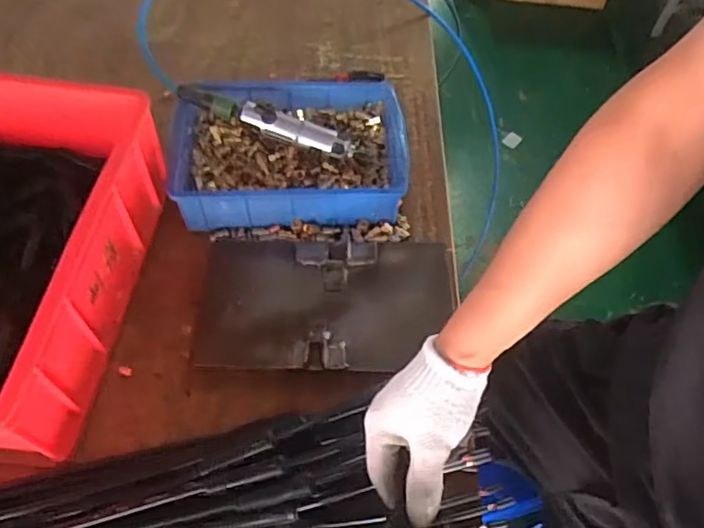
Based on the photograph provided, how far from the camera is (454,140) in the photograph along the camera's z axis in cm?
184.0

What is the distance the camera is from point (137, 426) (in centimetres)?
60.8

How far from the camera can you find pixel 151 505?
50.9 cm

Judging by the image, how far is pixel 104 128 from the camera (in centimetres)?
68.7

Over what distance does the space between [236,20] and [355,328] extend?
2.180 ft

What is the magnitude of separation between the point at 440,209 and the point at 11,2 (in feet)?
2.73

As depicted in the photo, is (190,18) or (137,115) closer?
(137,115)

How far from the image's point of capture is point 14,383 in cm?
48.1

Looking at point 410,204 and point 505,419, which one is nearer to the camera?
point 505,419

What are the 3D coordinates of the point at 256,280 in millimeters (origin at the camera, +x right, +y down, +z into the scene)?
(-119, 21, 702)

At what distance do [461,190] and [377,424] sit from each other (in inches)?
54.58

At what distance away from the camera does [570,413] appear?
0.54m

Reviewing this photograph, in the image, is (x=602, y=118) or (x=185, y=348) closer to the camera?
(x=602, y=118)

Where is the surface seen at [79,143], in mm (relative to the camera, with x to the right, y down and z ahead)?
(-338, -149, 708)

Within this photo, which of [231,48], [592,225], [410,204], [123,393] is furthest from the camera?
[231,48]

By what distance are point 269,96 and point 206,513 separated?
530mm

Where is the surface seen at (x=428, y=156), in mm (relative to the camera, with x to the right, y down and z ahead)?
(113, -160, 827)

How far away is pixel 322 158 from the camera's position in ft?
2.51

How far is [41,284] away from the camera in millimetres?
680

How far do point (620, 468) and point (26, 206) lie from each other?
2.308 feet

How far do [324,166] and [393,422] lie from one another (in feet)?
1.37

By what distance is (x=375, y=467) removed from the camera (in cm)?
46.6

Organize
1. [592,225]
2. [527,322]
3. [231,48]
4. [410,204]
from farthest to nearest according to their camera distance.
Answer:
[231,48], [410,204], [527,322], [592,225]
